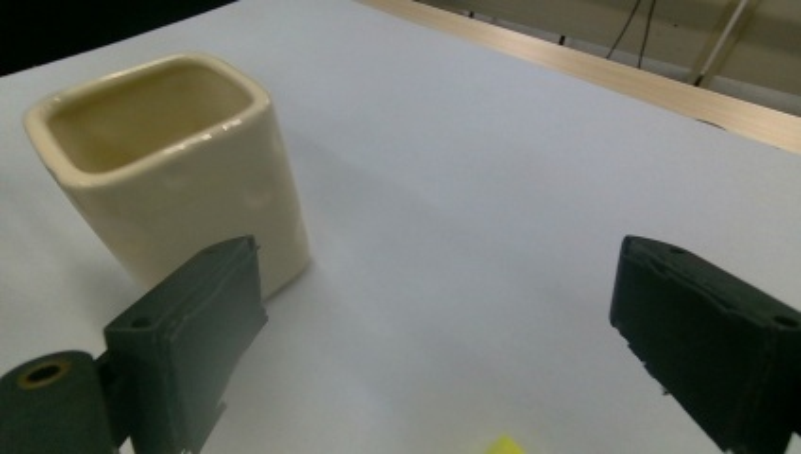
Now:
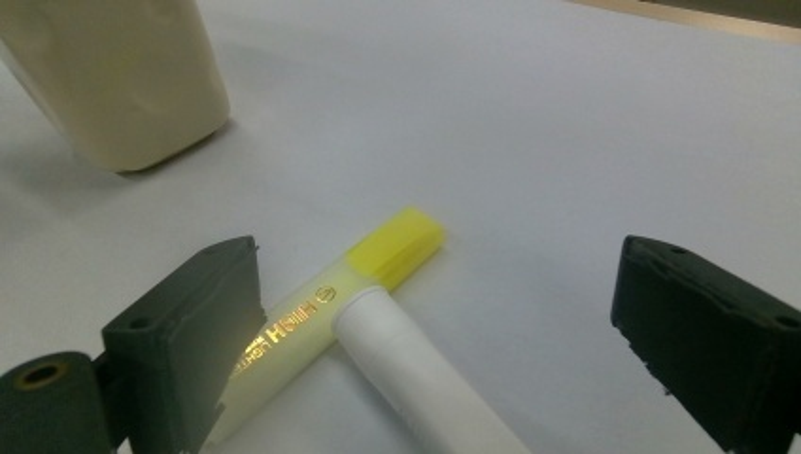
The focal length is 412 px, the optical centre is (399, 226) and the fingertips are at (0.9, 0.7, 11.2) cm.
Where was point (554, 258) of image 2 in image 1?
out of view
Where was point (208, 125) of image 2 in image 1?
[290, 272]
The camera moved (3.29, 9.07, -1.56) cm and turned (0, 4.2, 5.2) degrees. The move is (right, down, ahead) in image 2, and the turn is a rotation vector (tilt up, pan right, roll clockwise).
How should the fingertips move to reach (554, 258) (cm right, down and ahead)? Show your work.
In image 1: out of view, so can't triangulate
Estimated depth ≈ 17.9 cm
Right of the camera = (x − centre x) × depth / focal length = (554 − 399) × 17.9 / 412 = 6.7 cm
Down from the camera = (y − centre y) × depth / focal length = (258 − 226) × 17.9 / 412 = 1.4 cm
From the fingertips = (right, down, depth) − fingertips = (6.7, 1.4, 17.9) − (0.9, 0.7, 11.2) = (5.8, 0.7, 6.7) cm
Between the fingers? no
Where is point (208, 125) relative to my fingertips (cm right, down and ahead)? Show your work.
In image 1: (290, 272)
Lens distortion: small
Corrected for the turn = (290, 272) rotated by (0, -4.2, -5.2) degrees = (262, 284)
Disparity in y = 284 − 125 = 159 px
Pixels from centre = 284 − 226 = 58 px
Depth = (focal length × move down − pixels from centre × move ahead) / disparity = (412 × 9.07 − 58 × (-1.56)) / 159 = (3736.84 − (-90.48)) / 159 = 3827.32 / 159 = 24.1 cm
Right of the camera = (x − centre x) × depth / focal length = (208 − 399) × 24.1 / 412 = -11.2 cm
Down from the camera = (y − centre y) × depth / focal length = (125 − 226) × 24.1 / 412 = -5.9 cm
From the fingertips = (right, down, depth) − fingertips = (-11.2, -5.9, 24.1) − (0.9, 0.7, 11.2) = (-12.1, -6.6, 12.9) cm
Between the fingers? no
